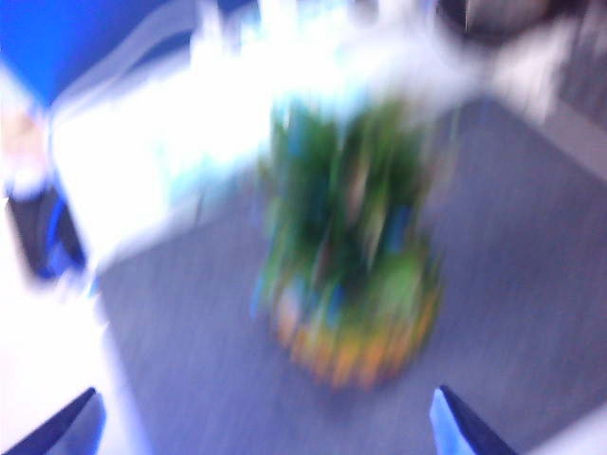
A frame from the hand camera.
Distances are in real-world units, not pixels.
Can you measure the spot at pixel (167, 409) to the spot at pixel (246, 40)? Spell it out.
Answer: Forty centimetres
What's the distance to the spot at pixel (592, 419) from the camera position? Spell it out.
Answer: Twenty-seven centimetres
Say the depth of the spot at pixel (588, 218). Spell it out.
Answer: Thirty-two centimetres
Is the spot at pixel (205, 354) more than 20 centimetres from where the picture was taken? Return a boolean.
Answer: True
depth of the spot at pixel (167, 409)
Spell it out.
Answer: Twenty-nine centimetres
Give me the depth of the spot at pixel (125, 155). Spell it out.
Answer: Forty-six centimetres
